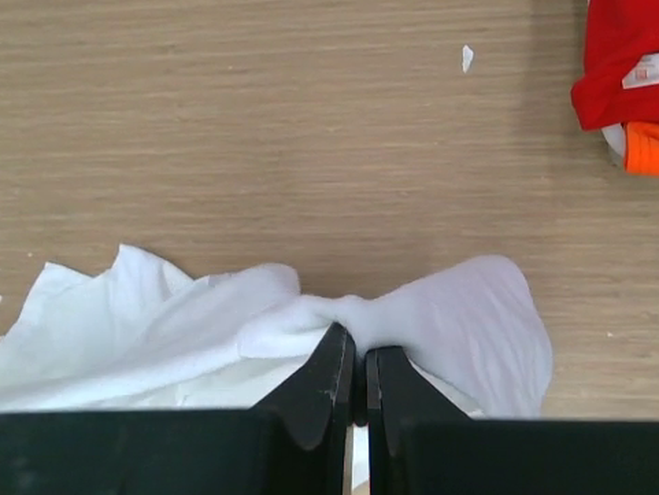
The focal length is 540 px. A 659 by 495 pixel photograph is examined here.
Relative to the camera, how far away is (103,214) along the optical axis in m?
0.56

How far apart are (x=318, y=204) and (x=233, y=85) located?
6.30 inches

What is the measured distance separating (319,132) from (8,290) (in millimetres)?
347

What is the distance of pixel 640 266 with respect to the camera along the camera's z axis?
44.5 cm

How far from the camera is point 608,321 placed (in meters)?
0.44

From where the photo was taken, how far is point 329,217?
510 millimetres

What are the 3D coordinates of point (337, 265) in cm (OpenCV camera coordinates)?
(0.8, 1.7, 49.7)

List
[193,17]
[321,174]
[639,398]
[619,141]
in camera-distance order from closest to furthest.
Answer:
[619,141] < [639,398] < [321,174] < [193,17]

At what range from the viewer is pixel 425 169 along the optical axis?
50.3 cm

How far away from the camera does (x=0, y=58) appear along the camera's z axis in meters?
0.63

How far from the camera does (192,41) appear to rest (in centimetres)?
58.5

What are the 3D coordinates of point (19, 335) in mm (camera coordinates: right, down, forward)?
(-299, 85, 536)

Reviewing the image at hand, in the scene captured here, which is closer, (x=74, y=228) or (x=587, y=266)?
(x=587, y=266)

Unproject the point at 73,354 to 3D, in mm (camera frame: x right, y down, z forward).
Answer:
(-240, 101, 517)

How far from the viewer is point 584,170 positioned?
474 millimetres

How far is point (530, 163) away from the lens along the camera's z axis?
0.48 meters

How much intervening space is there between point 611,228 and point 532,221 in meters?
0.07

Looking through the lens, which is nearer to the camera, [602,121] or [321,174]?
[602,121]

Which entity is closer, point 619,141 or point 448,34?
point 619,141

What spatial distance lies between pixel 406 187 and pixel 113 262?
294 mm

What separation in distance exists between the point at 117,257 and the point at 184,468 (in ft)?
1.78

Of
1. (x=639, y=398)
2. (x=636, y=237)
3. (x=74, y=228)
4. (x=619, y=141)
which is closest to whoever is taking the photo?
(x=619, y=141)

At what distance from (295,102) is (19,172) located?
0.30 m
